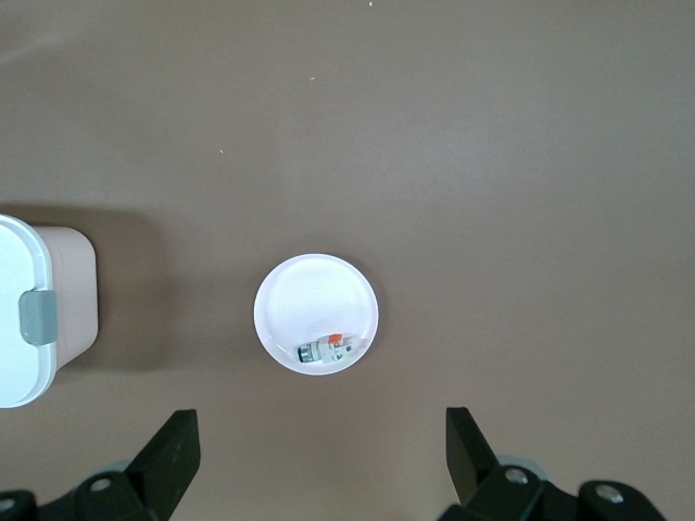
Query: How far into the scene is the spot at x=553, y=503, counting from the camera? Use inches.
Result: 3.9 in
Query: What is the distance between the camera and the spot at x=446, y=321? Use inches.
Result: 25.0 in
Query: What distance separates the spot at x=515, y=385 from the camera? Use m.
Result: 0.644 m
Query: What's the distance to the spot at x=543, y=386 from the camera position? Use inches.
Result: 25.3 in
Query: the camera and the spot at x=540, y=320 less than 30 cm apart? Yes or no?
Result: No
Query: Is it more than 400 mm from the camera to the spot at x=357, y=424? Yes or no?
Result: Yes
